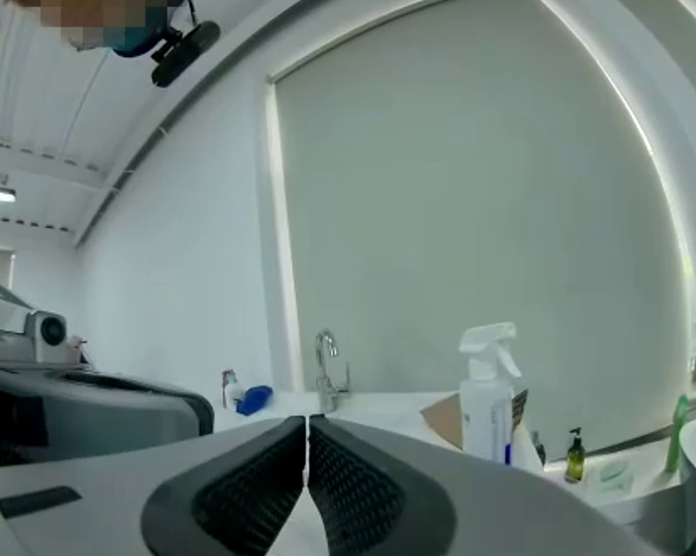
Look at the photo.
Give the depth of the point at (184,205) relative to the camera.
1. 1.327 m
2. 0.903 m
1.

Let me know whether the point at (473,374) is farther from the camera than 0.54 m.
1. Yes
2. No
2.

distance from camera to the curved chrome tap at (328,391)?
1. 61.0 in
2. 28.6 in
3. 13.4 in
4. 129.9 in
2.

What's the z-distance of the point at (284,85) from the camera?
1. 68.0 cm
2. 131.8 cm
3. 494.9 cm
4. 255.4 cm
2.

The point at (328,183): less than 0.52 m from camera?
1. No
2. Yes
1.

